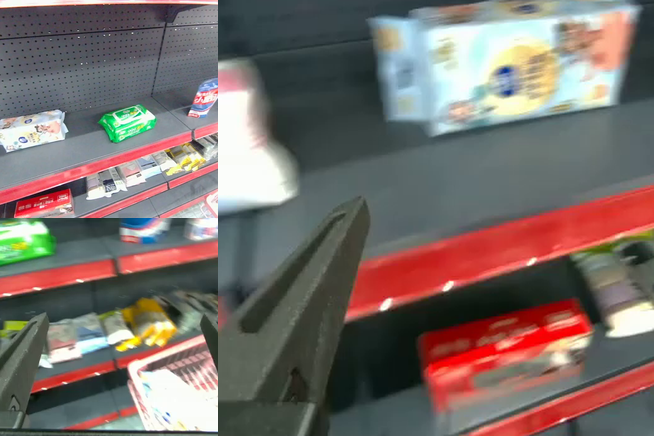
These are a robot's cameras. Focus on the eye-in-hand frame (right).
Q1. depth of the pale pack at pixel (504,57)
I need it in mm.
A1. That's 390 millimetres.

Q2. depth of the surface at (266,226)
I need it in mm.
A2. That's 369 millimetres.

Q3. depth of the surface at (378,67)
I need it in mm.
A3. That's 551 millimetres.

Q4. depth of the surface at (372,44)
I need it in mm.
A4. That's 538 millimetres.

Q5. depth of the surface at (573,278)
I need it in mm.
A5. That's 814 millimetres.

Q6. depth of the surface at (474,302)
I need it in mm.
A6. That's 813 millimetres.

